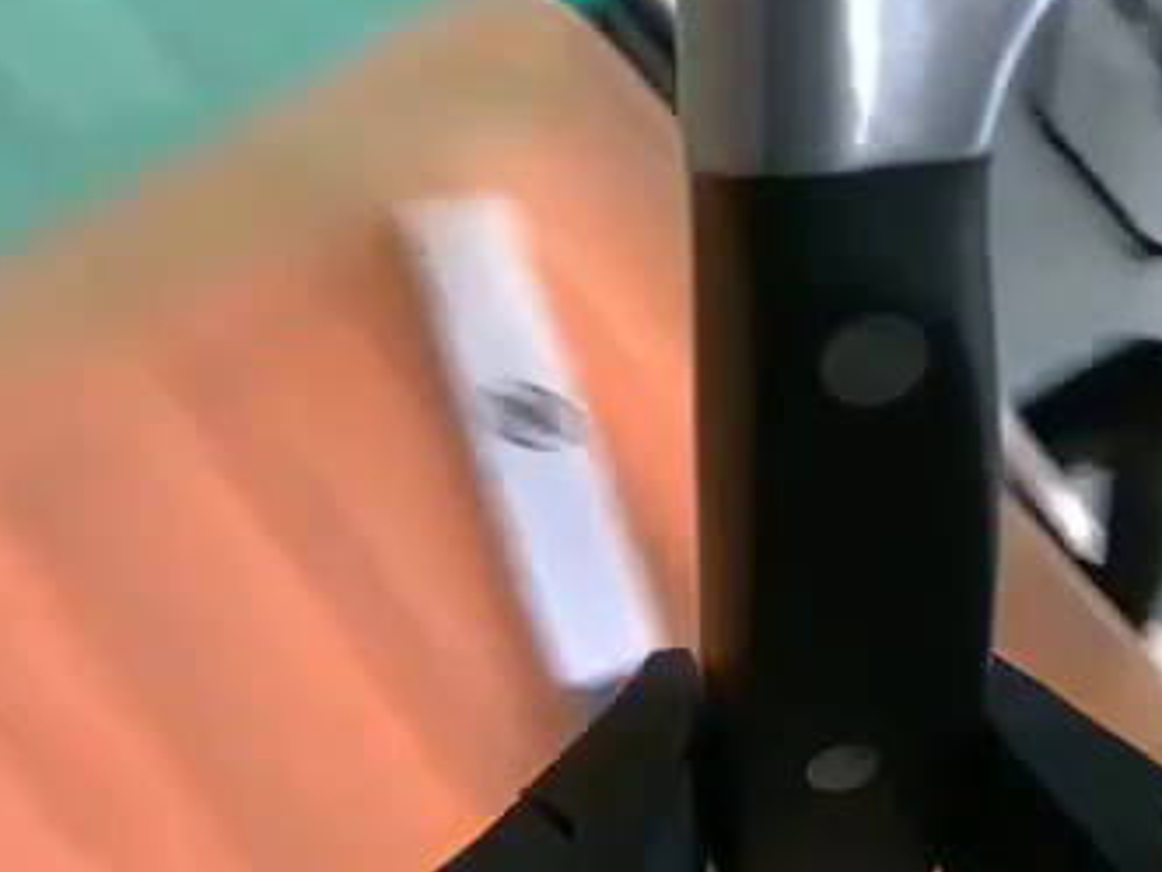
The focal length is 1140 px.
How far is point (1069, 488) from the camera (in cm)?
30.8
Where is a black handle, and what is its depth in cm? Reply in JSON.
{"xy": [845, 253], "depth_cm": 6.4}
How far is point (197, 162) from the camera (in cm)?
20.9
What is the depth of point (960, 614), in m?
0.078
